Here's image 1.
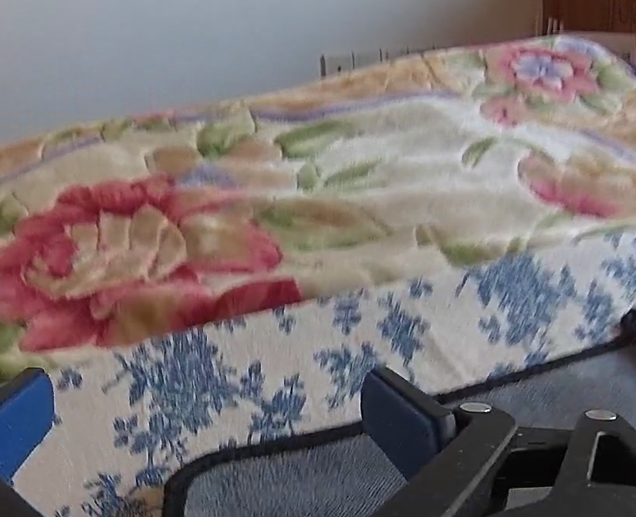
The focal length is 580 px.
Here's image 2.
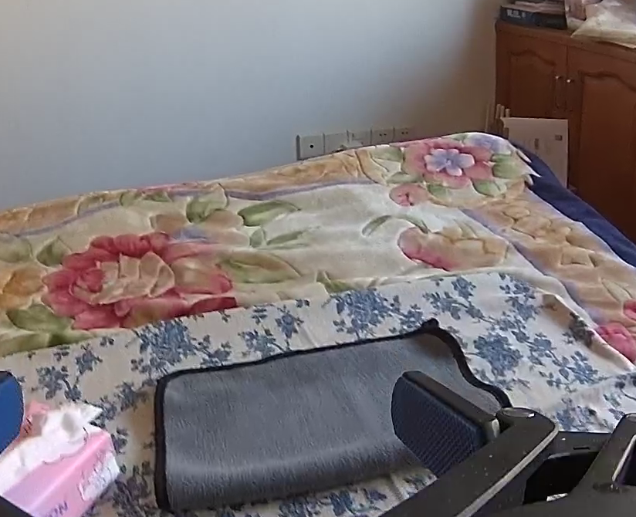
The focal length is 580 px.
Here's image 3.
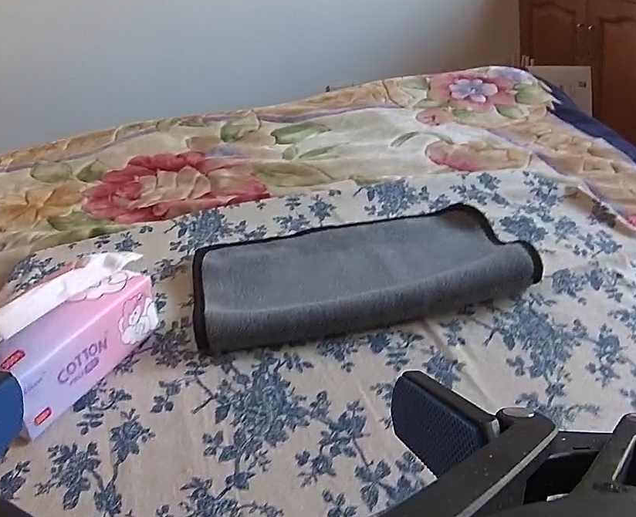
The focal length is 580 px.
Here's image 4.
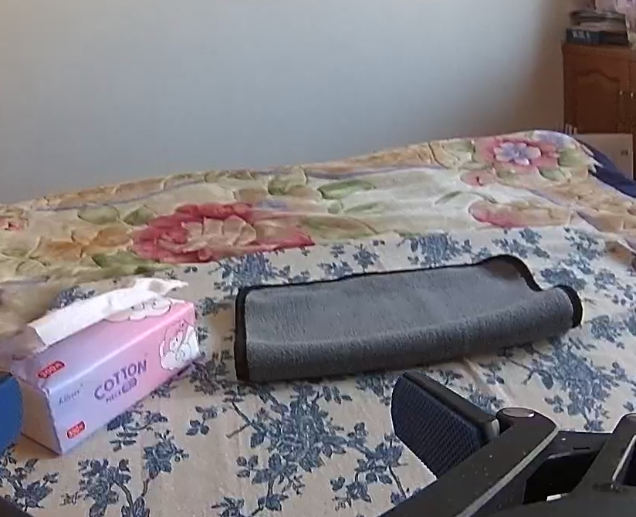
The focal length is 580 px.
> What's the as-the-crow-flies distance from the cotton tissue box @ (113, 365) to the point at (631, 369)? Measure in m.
Around 0.406 m
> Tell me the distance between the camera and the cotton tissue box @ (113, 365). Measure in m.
Around 0.381 m
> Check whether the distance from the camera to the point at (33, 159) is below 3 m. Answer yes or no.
Yes
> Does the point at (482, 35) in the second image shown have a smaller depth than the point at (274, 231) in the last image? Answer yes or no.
No
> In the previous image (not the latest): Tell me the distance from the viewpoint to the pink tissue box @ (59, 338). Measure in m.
Around 0.364 m
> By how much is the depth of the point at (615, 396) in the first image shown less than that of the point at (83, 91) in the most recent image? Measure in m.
1.379 m
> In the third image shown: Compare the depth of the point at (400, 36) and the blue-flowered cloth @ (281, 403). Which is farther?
The point at (400, 36)
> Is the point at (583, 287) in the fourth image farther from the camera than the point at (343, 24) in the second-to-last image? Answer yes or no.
No
